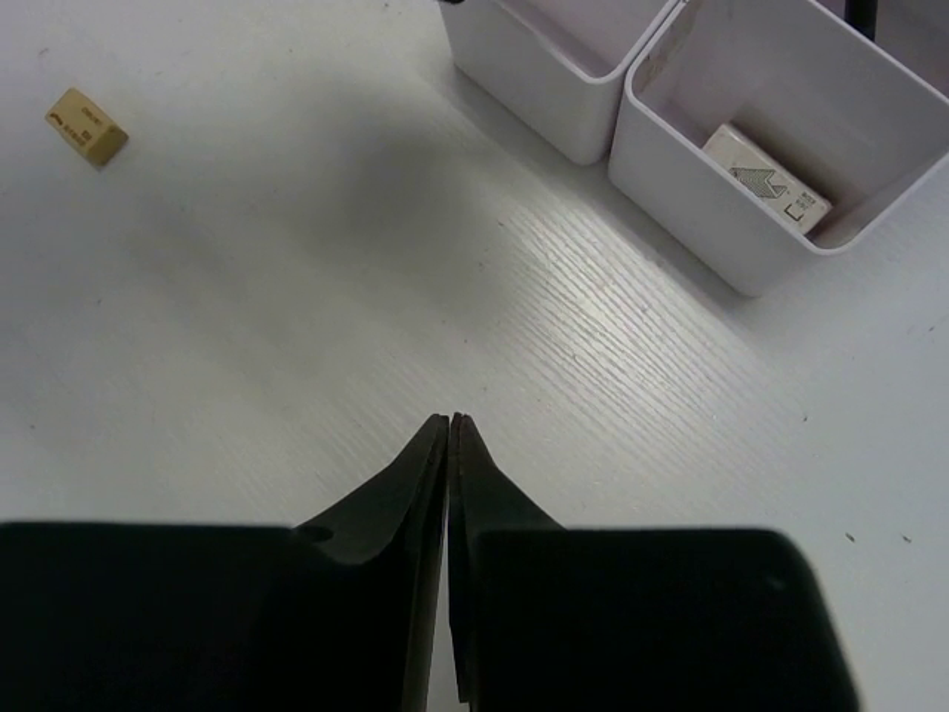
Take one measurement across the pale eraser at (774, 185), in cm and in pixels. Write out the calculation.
Real size ≈ 5.4 cm
Edges: (711, 136), (819, 220)
Size in the image = √((819 - 711)² + (220 - 136)²) = 137 px
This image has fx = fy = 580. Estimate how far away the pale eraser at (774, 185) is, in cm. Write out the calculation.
Distance = focal length · real size / size in the image = 580 · 5.4 / 137 = 22.9 cm
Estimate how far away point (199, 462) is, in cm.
27.4
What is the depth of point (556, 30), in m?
0.28
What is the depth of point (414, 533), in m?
0.08
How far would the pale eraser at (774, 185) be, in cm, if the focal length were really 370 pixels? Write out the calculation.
Distance = focal length · real size / size in the image = 370 · 5.4 / 137 = 14.6 cm
